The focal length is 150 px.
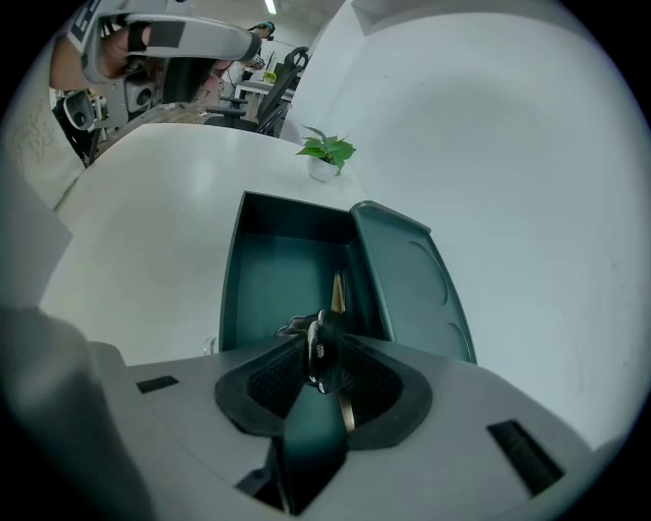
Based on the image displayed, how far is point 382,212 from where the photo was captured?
0.163 metres

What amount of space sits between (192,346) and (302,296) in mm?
110

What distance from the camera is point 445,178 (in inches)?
7.20

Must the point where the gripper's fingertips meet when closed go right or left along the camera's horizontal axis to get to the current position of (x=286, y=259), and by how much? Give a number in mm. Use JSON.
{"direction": "left", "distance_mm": 34}

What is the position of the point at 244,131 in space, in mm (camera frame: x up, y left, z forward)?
(318, 197, 290)

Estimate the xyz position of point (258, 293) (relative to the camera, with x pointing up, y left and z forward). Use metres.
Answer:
(-0.033, 0.062, 0.137)

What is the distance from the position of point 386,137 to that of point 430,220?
0.247m

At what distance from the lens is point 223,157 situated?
213 mm

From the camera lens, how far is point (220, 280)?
0.422ft

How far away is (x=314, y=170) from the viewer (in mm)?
267

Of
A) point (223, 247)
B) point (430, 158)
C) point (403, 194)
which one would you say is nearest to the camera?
point (223, 247)

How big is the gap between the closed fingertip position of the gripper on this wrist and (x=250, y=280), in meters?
0.080

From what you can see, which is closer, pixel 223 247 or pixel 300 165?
pixel 223 247

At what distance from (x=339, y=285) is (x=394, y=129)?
37.0cm

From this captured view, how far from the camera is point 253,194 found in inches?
4.81

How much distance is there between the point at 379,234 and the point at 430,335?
0.361ft

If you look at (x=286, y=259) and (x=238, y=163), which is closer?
(x=286, y=259)

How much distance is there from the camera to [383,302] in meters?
0.112

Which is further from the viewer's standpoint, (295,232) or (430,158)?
(430,158)

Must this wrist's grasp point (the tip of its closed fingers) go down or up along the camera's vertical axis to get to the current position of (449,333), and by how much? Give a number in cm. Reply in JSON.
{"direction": "down", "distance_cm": 2.5}

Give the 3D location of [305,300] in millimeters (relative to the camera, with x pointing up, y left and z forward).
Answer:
(-43, 19, 152)

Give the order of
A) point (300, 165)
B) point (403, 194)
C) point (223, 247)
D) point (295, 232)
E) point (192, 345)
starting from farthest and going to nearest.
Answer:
point (300, 165) → point (403, 194) → point (295, 232) → point (223, 247) → point (192, 345)

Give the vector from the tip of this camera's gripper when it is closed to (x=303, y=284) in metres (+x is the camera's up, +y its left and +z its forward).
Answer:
(0.026, 0.015, 0.054)

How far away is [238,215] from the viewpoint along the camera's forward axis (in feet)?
0.346

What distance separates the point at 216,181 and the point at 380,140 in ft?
1.224

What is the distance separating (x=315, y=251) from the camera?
0.613 ft

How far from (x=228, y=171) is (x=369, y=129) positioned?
1.294 ft
